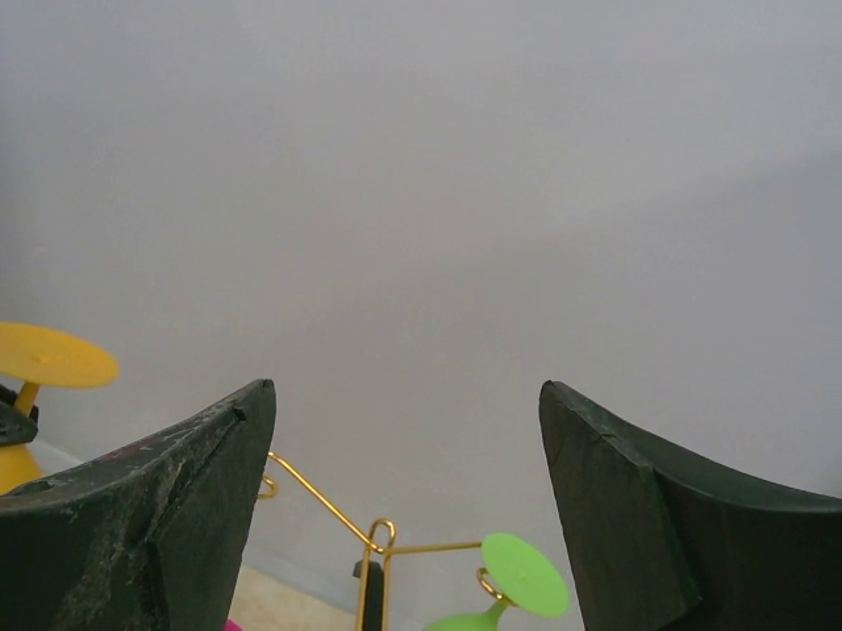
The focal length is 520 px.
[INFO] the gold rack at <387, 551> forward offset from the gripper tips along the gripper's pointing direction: 23 mm.
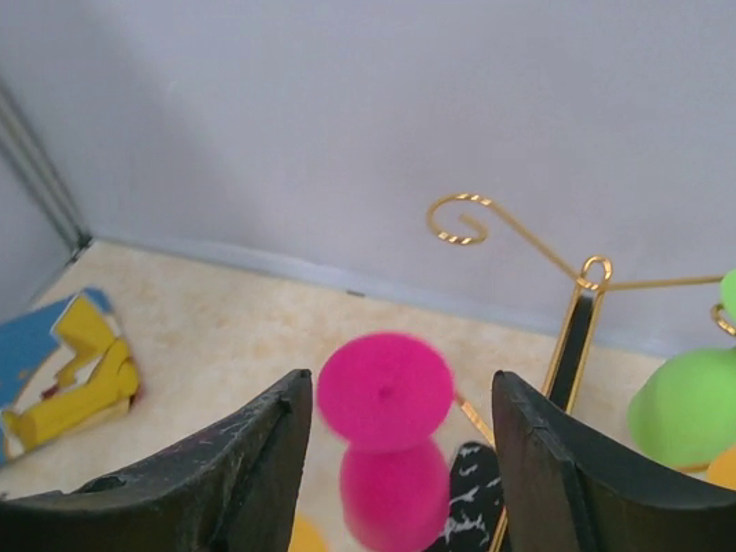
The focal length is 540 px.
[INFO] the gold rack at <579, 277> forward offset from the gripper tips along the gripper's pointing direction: 169 mm.
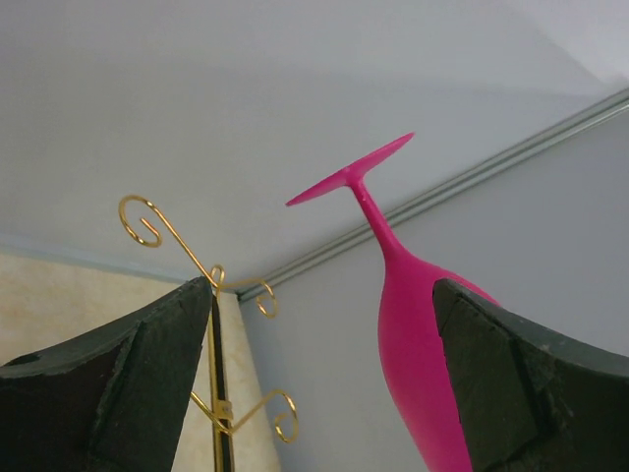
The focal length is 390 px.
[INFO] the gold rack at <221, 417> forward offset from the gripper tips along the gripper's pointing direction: 10 mm.
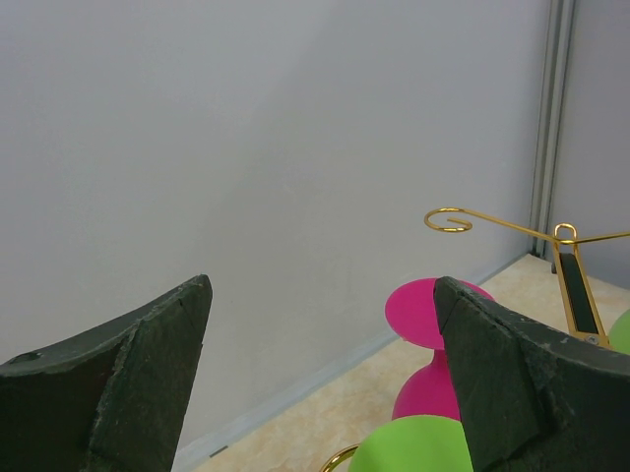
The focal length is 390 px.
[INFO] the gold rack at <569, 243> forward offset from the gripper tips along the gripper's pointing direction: 132 mm.
